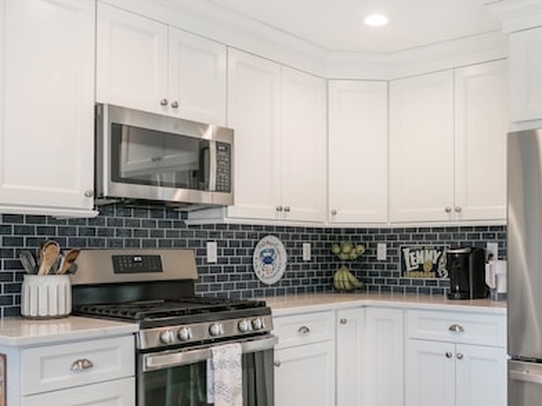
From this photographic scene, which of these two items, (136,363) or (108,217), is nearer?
(136,363)

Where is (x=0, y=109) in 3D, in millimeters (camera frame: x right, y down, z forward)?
(-1034, -355, 2551)

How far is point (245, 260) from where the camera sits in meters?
3.86

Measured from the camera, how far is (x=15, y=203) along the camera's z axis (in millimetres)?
2567

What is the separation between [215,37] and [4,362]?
190 cm

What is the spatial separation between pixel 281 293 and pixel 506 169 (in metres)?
1.63

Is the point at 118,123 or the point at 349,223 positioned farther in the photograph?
the point at 349,223

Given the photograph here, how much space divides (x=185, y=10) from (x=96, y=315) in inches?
60.5

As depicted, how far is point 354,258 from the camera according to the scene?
4444 mm

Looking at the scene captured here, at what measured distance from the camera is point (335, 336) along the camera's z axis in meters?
3.51

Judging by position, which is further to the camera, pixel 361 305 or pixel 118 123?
pixel 361 305

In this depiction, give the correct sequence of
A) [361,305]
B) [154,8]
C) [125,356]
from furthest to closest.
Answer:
1. [361,305]
2. [154,8]
3. [125,356]

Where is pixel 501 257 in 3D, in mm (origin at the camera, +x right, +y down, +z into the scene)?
(1393, 329, 3729)

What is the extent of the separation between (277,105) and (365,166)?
28.3 inches

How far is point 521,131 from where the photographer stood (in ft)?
9.76

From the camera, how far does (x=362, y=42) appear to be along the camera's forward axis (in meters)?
3.78

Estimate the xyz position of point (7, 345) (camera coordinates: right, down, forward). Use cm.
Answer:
(-91, 50, 224)

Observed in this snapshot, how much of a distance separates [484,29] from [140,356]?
251 cm

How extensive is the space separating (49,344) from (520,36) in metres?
2.55

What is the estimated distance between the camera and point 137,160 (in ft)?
9.58

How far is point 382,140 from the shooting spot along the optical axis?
159 inches

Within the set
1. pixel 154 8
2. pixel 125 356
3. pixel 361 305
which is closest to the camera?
pixel 125 356

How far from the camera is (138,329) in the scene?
2.51 metres
